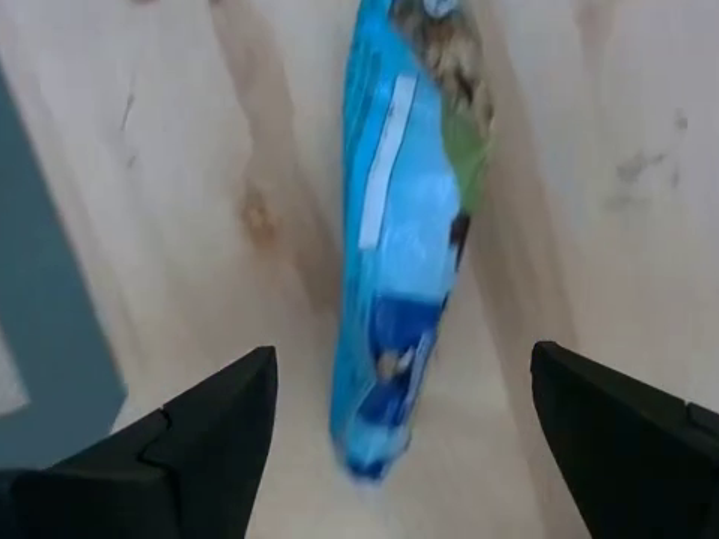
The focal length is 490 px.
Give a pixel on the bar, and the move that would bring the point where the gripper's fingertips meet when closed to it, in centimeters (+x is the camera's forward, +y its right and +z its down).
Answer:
[406,256], offset (0.0, 0.1, -2.3)

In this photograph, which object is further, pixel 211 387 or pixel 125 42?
pixel 125 42

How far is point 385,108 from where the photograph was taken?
4.43 inches

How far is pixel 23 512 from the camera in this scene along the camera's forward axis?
0.036 meters

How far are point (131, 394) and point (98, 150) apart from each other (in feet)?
0.217

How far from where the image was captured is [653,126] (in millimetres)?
140

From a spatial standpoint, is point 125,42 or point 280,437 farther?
point 280,437

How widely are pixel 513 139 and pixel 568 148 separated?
0.055 ft

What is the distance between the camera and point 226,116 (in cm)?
12.6

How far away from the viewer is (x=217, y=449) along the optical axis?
0.072m

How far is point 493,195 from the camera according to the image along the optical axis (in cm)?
13.7

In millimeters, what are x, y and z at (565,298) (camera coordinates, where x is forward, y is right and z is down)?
(144, 61, 9)

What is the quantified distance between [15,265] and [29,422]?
0.143 ft

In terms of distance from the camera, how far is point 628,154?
0.140 m

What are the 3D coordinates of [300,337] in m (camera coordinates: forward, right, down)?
(0.137, -0.017, 0.019)

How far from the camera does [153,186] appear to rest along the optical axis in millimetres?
126

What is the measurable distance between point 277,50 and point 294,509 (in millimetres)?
130

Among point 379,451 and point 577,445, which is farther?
point 379,451
